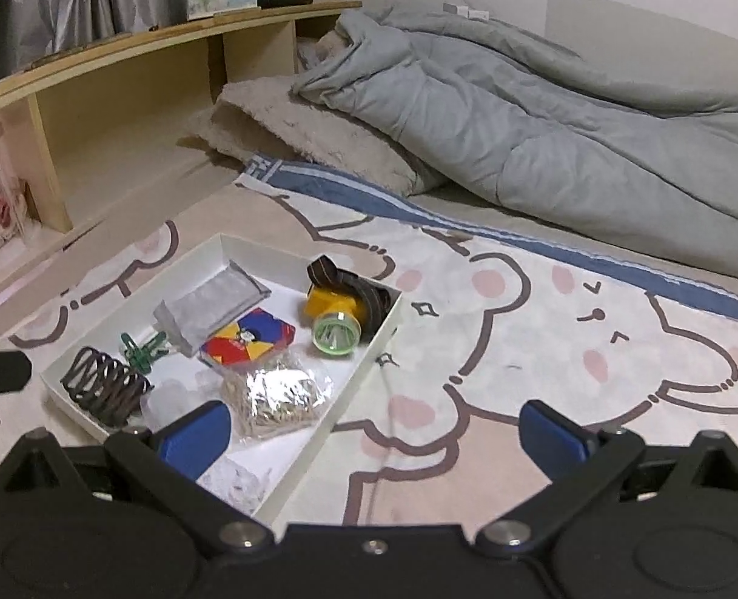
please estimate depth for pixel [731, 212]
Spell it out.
Five hundred seventy-five millimetres.

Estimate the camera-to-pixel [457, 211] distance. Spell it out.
Seven hundred seventy-one millimetres.

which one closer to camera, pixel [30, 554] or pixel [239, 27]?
Pixel [30, 554].

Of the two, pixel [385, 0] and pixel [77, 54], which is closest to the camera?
Pixel [77, 54].

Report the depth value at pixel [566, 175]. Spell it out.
Six hundred eighty-nine millimetres.

